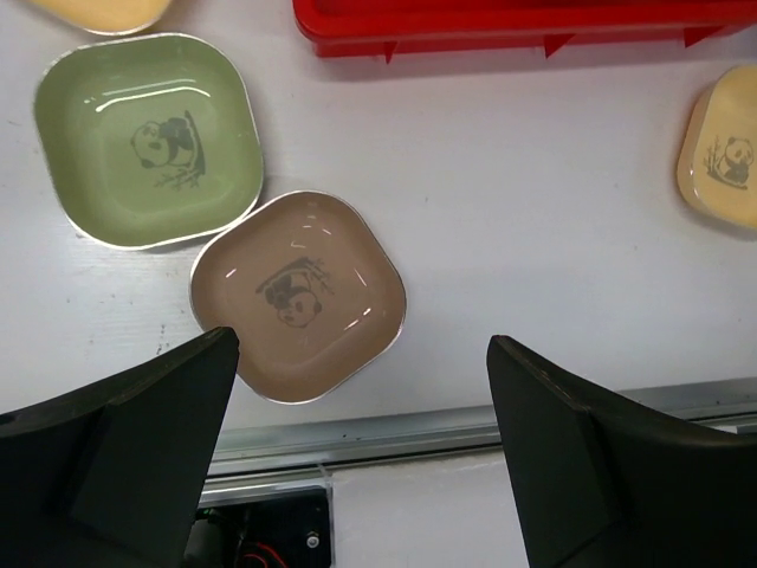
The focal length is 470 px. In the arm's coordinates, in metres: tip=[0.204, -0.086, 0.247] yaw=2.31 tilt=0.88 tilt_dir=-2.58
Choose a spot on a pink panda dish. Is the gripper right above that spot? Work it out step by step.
Pink panda dish: pixel (298, 297)
Going straight down, the gripper lands at: (312, 303)
Error right in the picture ≈ -0.011 m
Error up in the picture ≈ 0.004 m
Picture right, in the arm's axes = (cos(yaw), sin(yaw)) = (cos(2.31), sin(2.31)) = (-0.674, 0.739)
Picture up, in the arm's axes = (-sin(yaw), cos(yaw)) = (-0.739, -0.674)
Move = error right × picture right + error up × picture up = -0.011 × (-0.674, 0.739) + 0.004 × (-0.739, -0.674) = (0.004, -0.011) m
Goal = tip + move = (0.204, -0.086) + (0.004, -0.011) = (0.208, -0.097) m
Length of the move = √(0.004² + (-0.011)²) = 0.012 m
Lined up (within 0.02 m)? 0.012 < 0.02, so yes
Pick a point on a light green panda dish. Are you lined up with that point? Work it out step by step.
Light green panda dish: pixel (148, 141)
Going straight down, the gripper lands at: (312, 303)
Error right in the picture ≈ -0.126 m
Error up in the picture ≈ 0.124 m
Picture right, in the arm's axes = (cos(yaw), sin(yaw)) = (cos(2.31), sin(2.31)) = (-0.674, 0.739)
Picture up, in the arm's axes = (-sin(yaw), cos(yaw)) = (-0.739, -0.674)
Move = error right × picture right + error up × picture up = -0.126 × (-0.674, 0.739) + 0.124 × (-0.739, -0.674) = (-0.007, -0.177) m
Goal = tip + move = (0.204, -0.086) + (-0.007, -0.177) = (0.197, -0.263) m
Length of the move = √((-0.007)² + (-0.177)²) = 0.177 m
Lined up (within 0.02 m)? 0.177 ≥ 0.02, so no
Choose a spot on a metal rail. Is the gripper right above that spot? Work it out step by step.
Metal rail: pixel (473, 419)
Going straight down, the gripper lands at: (312, 303)
Error right in the picture ≈ 0.147 m
Error up in the picture ≈ -0.106 m
Picture right, in the arm's axes = (cos(yaw), sin(yaw)) = (cos(2.31), sin(2.31)) = (-0.674, 0.739)
Picture up, in the arm's axes = (-sin(yaw), cos(yaw)) = (-0.739, -0.674)
Move = error right × picture right + error up × picture up = 0.147 × (-0.674, 0.739) + (-0.106) × (-0.739, -0.674) = (-0.021, 0.180) m
Goal = tip + move = (0.204, -0.086) + (-0.021, 0.180) = (0.183, 0.094) m
Length of the move = √((-0.021)² + 0.180²) = 0.181 m
Lined up (within 0.02 m)? 0.181 ≥ 0.02, so no
